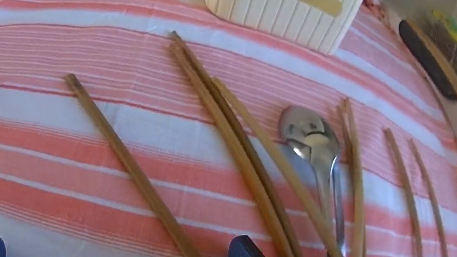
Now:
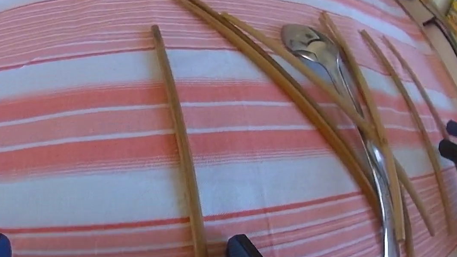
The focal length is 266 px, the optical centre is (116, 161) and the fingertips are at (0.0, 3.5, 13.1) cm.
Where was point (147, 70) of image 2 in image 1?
[92, 123]
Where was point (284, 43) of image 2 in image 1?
[280, 127]
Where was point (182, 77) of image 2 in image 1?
[128, 141]
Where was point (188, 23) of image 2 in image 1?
[170, 81]
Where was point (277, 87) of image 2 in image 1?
[242, 179]
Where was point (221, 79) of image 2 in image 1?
[173, 154]
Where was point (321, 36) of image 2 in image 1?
[327, 128]
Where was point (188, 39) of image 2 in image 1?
[158, 99]
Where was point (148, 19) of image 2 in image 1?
[129, 68]
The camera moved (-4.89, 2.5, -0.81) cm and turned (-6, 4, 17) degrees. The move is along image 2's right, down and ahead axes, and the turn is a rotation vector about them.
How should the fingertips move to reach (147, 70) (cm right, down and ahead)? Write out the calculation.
Same point in image 1: (92, 123)
Lens distortion: small
Corrected for the turn = (92, 123) rotated by (6, -4, -17) degrees = (58, 106)
Shift in x = 58 - 147 = -89 px
Pixels from centre = 58 - 116 = -58 px
Depth = (focal length * move right - pixels from centre * move ahead) / shift = (266 * (-4.89) - (-58) * (-0.81)) / (-89) = (-1300.74 - 46.98) / (-89) = -1347.72 / (-89) = 15.1 cm
Right of the camera: about 1.9 cm
Down from the camera: about -5.5 cm
From the fingertips = (right, down, depth) - fingertips = (1.9, -5.5, 15.1) - (0.0, 3.5, 13.1) = (1.9, -9.0, 2.0) cm
Between the fingers? no
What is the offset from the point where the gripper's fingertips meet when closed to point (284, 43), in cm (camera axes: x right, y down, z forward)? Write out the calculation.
Same point in image 1: (280, 127)
Lens distortion: too large to triangulate
Estimated depth: about 16.2 cm
Right of the camera: about 13.2 cm
Down from the camera: about -9.3 cm
From the fingertips = (right, down, depth) - fingertips = (13.2, -9.3, 16.2) - (0.0, 3.5, 13.1) = (13.2, -12.8, 3.1) cm
Between the fingers? no
